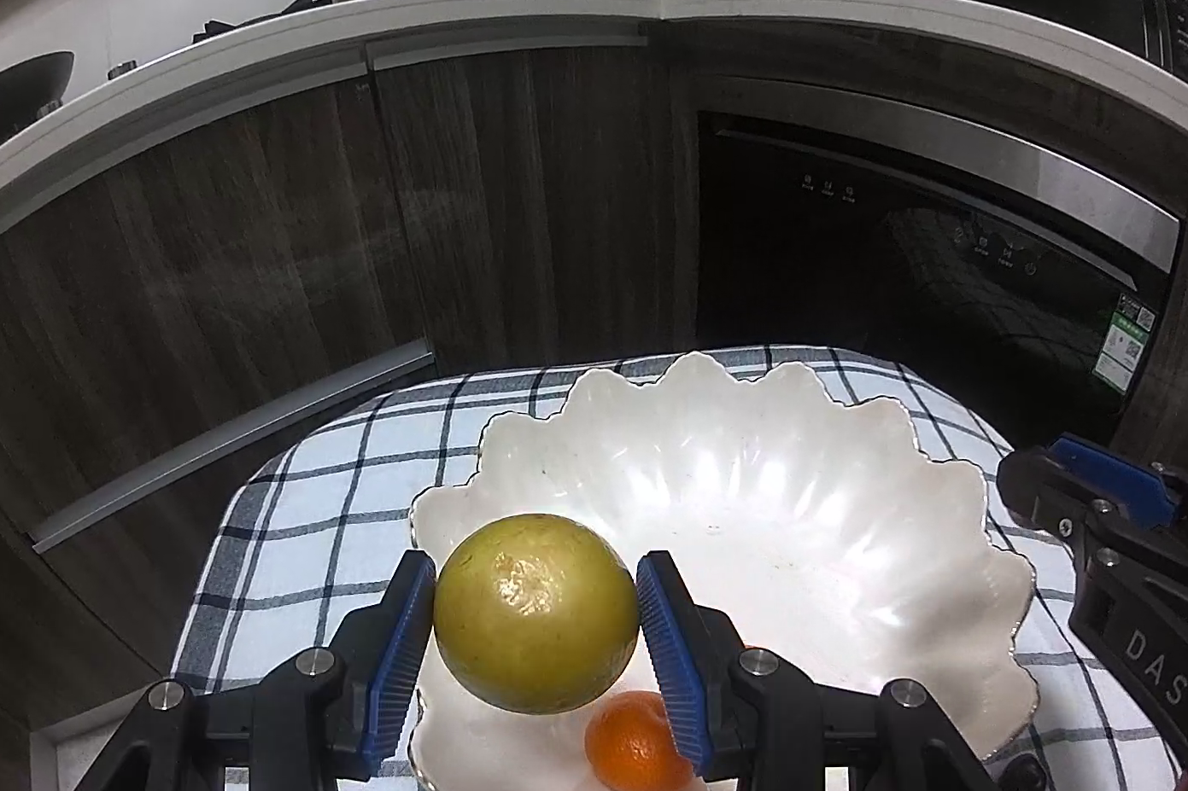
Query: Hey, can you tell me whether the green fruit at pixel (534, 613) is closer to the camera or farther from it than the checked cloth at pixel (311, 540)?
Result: Closer.
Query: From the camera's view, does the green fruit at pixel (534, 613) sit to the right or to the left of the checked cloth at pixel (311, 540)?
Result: Right.
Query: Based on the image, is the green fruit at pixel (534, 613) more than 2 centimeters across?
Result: Yep.
